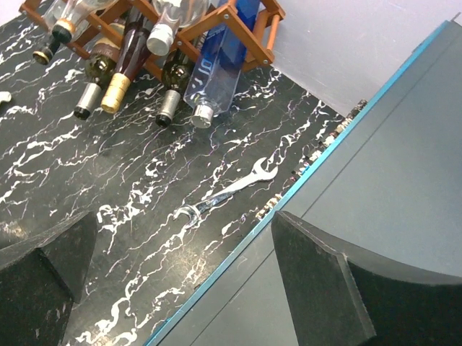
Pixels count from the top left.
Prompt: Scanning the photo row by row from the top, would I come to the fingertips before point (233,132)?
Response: no

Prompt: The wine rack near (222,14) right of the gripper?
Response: yes

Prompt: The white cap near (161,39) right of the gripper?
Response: no

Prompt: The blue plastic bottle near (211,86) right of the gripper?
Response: yes

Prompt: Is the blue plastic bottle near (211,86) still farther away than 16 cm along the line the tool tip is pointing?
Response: yes

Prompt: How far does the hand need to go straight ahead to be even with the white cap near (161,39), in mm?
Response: approx. 344 mm

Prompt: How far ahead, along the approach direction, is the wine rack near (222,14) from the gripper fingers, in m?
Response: approx. 0.411 m

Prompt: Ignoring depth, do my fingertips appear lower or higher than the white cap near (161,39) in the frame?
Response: lower

